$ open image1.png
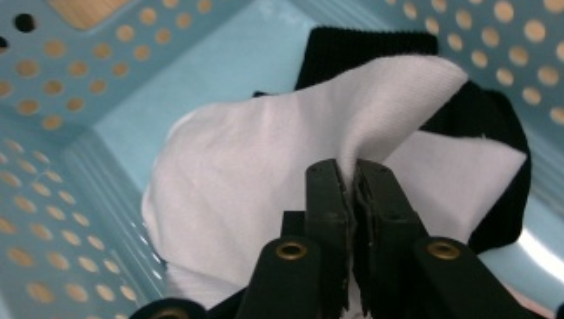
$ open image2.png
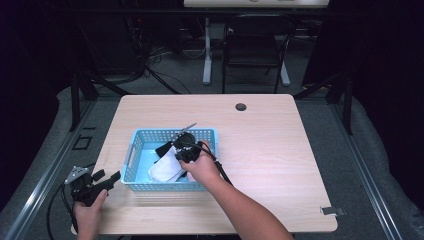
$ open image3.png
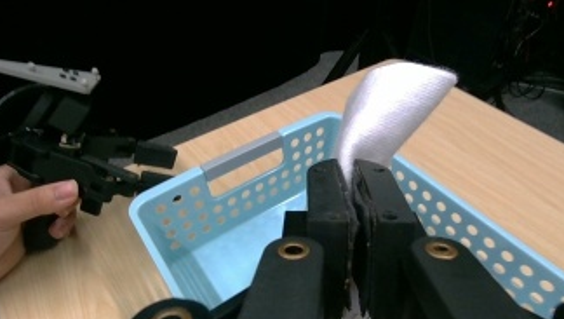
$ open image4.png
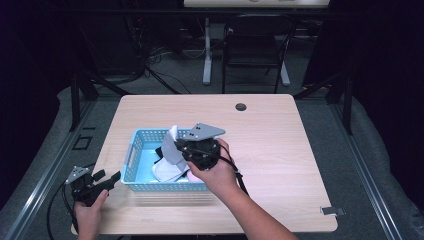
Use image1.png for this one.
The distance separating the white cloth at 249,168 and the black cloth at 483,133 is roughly 4.0 inches.
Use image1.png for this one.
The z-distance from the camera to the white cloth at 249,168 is 6.7 inches.
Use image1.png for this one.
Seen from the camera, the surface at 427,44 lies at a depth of 7.4 inches.
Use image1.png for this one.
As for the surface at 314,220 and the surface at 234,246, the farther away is the surface at 234,246.
